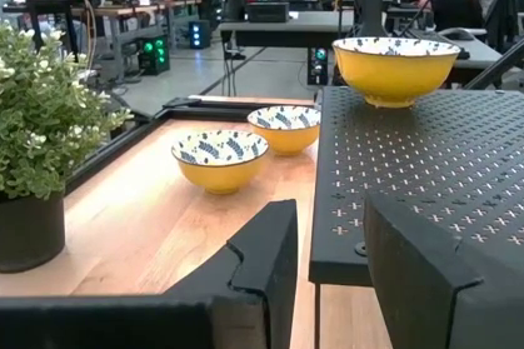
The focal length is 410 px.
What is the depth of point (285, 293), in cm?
7.8
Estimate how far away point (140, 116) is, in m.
0.72
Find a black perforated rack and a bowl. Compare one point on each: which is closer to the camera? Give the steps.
Black perforated rack: pixel (498, 169), depth ≈ 26.6 cm
Bowl: pixel (228, 150), depth ≈ 55.1 cm
Depths: 26.6 < 55.1
Closer to the camera: black perforated rack
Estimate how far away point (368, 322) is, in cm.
31.8
